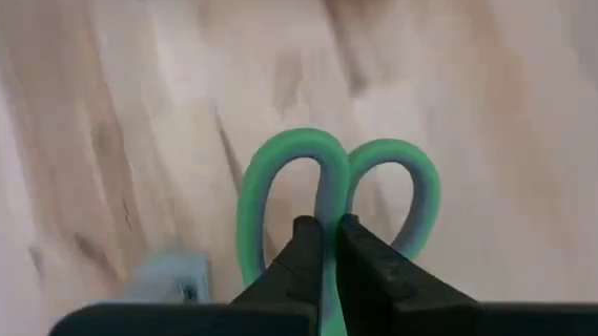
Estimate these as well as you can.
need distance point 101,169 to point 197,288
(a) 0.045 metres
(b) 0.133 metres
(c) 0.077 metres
c
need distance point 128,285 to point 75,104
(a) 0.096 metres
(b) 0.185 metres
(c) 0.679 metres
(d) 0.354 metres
a
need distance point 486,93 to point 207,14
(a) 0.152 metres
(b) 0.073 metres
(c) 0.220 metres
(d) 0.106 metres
a
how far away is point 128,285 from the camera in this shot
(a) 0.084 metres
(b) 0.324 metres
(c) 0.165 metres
c
